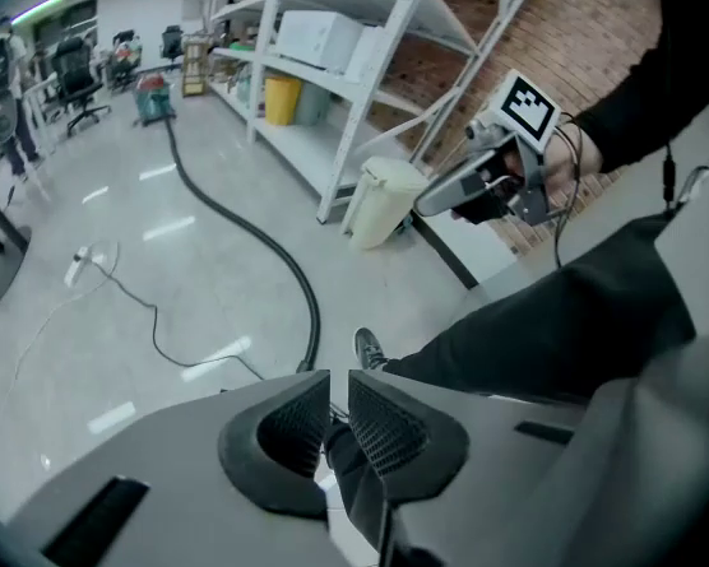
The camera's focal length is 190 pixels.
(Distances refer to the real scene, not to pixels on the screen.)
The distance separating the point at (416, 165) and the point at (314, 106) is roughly 0.823m.
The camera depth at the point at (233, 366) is 0.540m.
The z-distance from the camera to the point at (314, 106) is 1.035m.
